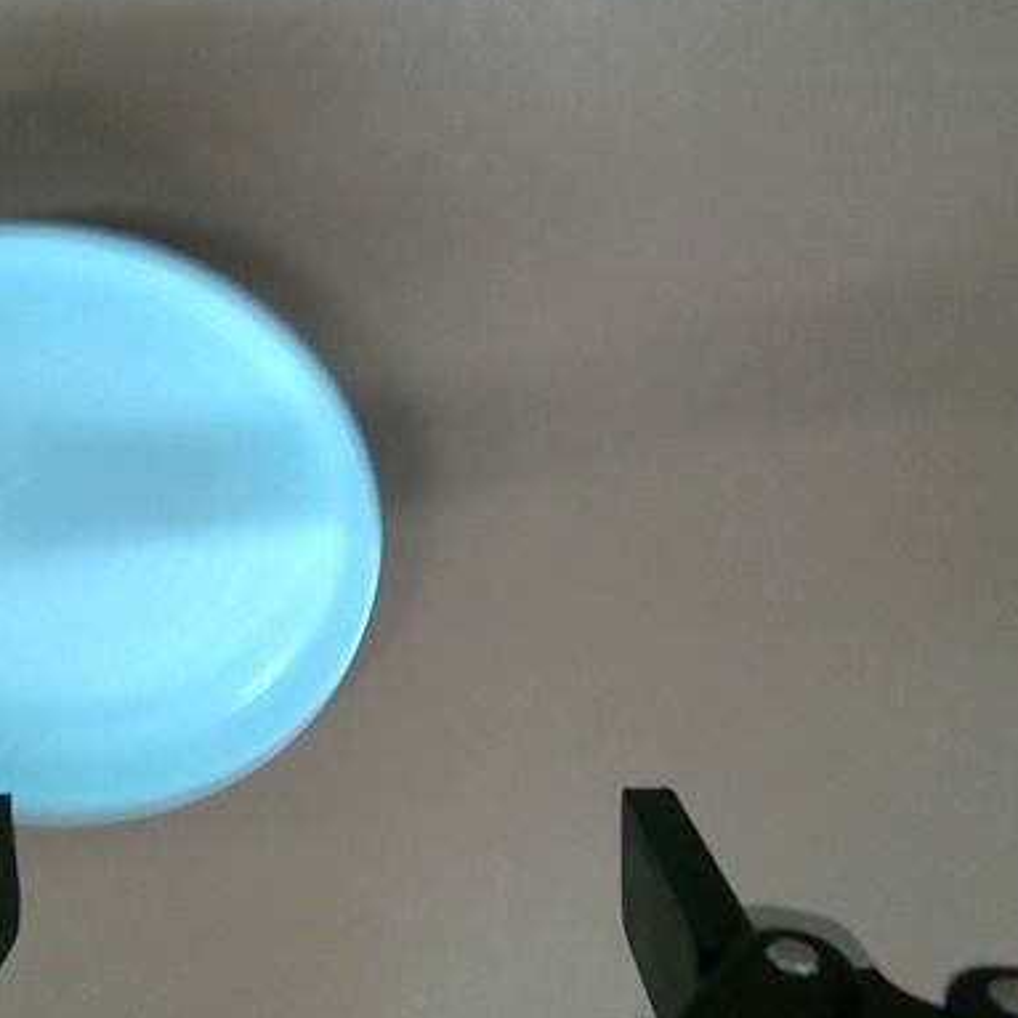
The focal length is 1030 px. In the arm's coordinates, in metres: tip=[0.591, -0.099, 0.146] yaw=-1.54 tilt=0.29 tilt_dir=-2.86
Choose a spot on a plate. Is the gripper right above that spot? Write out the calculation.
Plate: at (35, 503)
Where the gripper would land: (307, 454)
Error right in the image ~ -0.078 m
Error up in the image ~ -0.014 m
Image right, in the arm's axes = (cos(yaw), sin(yaw)) = (cos(-1.54), sin(-1.54)) = (0.031, -1.000)
Image up, in the arm's axes = (-sin(yaw), cos(yaw)) = (1.000, 0.031)
Move = error right * image right + error up * image up = -0.078 * (0.031, -1.000) + (-0.014) * (1.000, 0.031) = (-0.016, 0.078) m
Target = tip + move = (0.591, -0.099) + (-0.016, 0.078) = (0.575, -0.021) m
Length of the move = sqrt((-0.016)**2 + 0.078**2) = 0.080 m
Lined up (within 0.02 m)? 0.080 >= 0.02, so no
